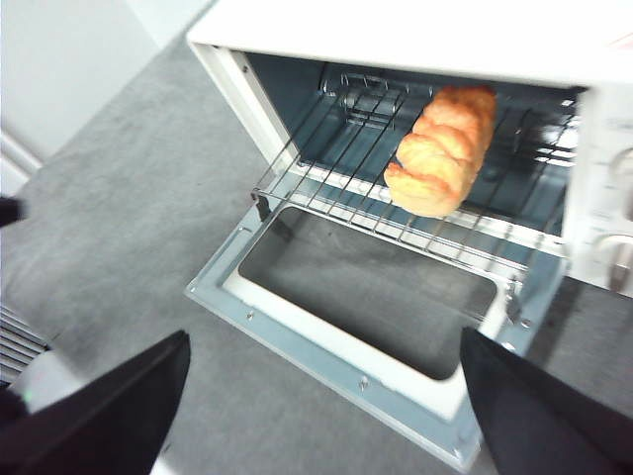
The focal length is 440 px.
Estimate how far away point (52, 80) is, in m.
1.316
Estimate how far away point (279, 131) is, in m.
0.433
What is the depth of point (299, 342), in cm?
35.6
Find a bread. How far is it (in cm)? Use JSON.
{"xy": [444, 148], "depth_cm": 30.7}
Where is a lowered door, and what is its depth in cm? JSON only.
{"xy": [297, 326], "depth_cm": 36.7}
